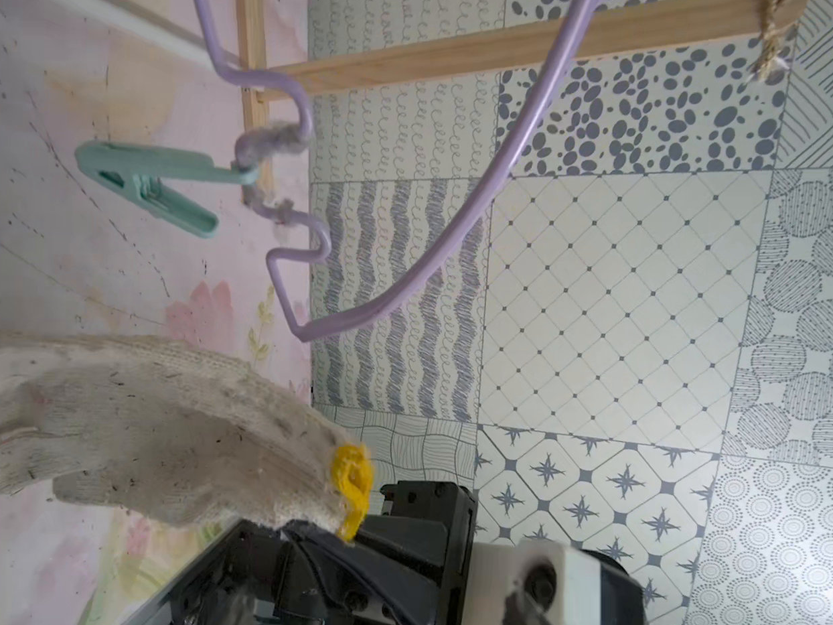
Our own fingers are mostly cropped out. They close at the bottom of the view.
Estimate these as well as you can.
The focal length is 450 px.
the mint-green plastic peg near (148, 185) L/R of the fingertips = left
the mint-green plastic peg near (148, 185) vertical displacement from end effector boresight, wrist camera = up: 7 cm
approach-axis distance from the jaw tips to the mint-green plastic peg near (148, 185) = 14 cm
